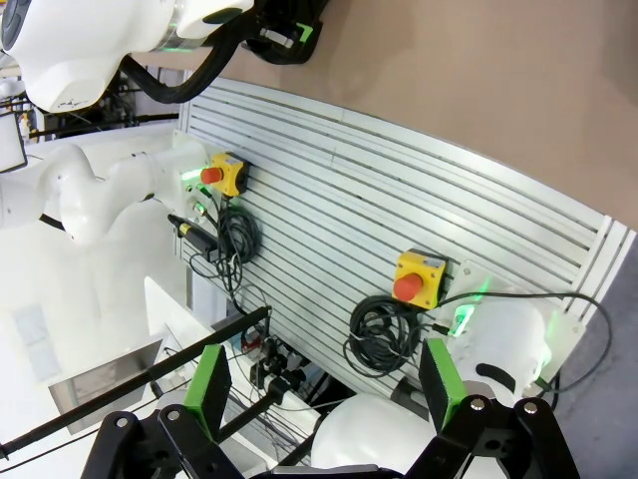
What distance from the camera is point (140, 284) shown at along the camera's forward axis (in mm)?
2175

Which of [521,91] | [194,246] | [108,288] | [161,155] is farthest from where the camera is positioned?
[108,288]

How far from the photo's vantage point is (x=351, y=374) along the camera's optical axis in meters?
0.798

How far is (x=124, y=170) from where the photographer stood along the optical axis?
711 millimetres

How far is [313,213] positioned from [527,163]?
458mm

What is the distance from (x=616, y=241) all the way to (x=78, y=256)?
2182 mm

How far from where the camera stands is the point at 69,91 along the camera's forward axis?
21.2 cm

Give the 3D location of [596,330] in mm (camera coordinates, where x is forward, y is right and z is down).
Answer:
(1063, 1043, 318)

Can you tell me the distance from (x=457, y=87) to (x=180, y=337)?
105.8cm

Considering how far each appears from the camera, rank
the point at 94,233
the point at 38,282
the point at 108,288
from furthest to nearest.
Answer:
the point at 108,288 > the point at 38,282 > the point at 94,233

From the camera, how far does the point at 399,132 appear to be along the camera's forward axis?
577 millimetres

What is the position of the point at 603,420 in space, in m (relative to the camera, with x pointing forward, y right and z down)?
(1.100, 1.239, 0.761)

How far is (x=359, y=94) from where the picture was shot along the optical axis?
1.488ft

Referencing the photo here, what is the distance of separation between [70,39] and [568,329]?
69.7 centimetres

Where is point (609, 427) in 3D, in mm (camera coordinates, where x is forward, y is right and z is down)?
(1083, 1280, 801)

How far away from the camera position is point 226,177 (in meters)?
0.783

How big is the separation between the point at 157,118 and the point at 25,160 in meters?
0.465

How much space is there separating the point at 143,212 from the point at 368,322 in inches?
68.33

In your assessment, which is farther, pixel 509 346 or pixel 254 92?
pixel 254 92

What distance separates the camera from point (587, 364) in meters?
1.118

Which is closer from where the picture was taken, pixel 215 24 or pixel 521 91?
pixel 215 24

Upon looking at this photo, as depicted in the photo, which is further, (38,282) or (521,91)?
(38,282)

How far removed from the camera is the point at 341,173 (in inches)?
26.39
